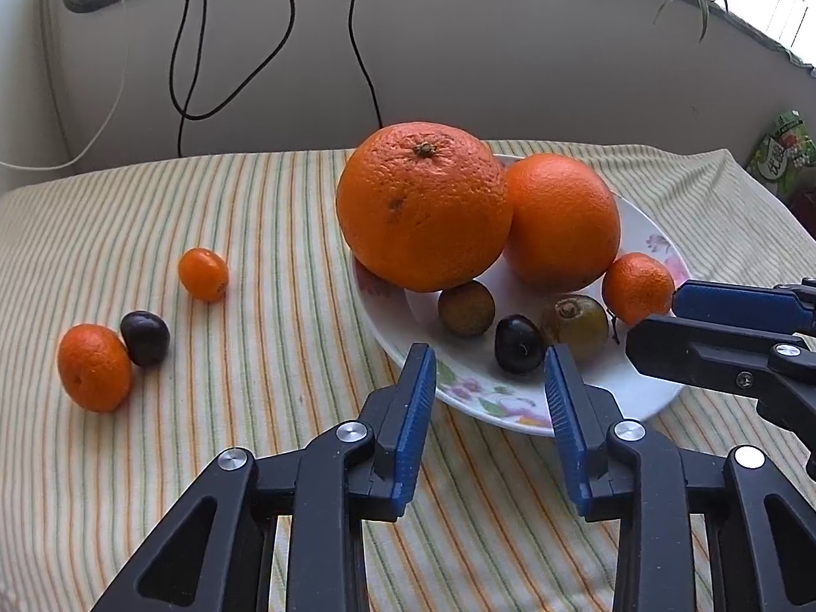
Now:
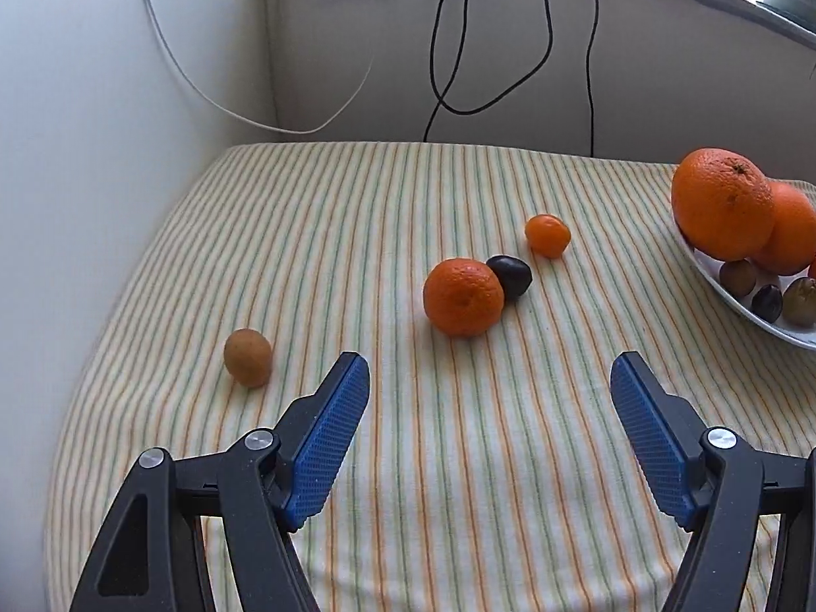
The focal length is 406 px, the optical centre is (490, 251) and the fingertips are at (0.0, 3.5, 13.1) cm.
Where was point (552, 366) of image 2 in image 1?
[180, 450]
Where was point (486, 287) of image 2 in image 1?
[91, 362]
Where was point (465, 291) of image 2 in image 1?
[73, 367]
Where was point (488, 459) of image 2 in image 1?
[114, 555]
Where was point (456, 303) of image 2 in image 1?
[72, 381]
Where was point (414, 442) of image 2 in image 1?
[68, 527]
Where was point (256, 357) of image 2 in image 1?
out of view
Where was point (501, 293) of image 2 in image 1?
[118, 364]
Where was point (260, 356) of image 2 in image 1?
out of view
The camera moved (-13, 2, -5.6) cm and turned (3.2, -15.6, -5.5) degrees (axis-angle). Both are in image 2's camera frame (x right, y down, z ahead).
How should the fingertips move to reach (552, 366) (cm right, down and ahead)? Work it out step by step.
In image 1: (180, 450)
Lens distortion: too large to triangulate
Depth ≈ 19.5 cm
Right of the camera ≈ 3.1 cm
Down from the camera ≈ 5.7 cm
From the fingertips = (right, down, depth) - fingertips = (3.1, 5.7, 19.5) - (0.0, 3.5, 13.1) = (3.1, 2.2, 6.4) cm
Is that point where the fingertips would close? no
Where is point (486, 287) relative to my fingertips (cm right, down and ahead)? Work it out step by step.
In image 1: (91, 362)
Lens distortion: too large to triangulate
Depth ≈ 19.1 cm
Right of the camera = (x - centre x) × depth / focal length = (486 - 490) × 19.1 / 406 = -0.2 cm
Down from the camera = (y - centre y) × depth / focal length = (287 - 251) × 19.1 / 406 = 1.7 cm
From the fingertips = (right, down, depth) - fingertips = (-0.2, 1.7, 19.1) - (0.0, 3.5, 13.1) = (-0.2, -1.8, 6.0) cm
Is that point where the fingertips would close? no
